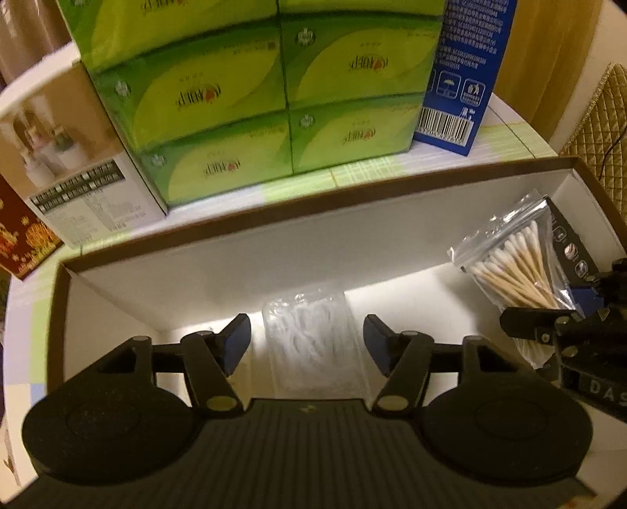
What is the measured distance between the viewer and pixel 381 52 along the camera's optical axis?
0.185 m

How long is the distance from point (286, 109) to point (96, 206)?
7.64 inches

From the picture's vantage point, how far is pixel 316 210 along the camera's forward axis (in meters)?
0.127

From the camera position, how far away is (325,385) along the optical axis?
7.00 inches

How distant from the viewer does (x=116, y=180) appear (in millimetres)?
206

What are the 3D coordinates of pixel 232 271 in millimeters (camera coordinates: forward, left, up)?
(151, 39, -12)

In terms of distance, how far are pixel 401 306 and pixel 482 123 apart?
1.039ft

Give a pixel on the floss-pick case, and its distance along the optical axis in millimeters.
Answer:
(316, 345), 180 millimeters

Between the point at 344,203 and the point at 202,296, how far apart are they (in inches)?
4.04

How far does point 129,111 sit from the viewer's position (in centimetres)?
16.5

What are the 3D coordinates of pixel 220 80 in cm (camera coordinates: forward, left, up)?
(17.3, 6.1, 11.8)

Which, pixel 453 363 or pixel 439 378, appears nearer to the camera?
pixel 453 363

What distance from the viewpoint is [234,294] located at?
0.175 m

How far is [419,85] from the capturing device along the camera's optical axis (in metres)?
0.221

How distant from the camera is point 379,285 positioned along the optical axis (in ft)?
0.722

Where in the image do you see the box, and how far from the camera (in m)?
[251, 227], 0.125 m

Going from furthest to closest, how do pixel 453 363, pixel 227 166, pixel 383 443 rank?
pixel 227 166 → pixel 453 363 → pixel 383 443

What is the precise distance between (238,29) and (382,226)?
6.04 inches

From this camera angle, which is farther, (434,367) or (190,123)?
(190,123)
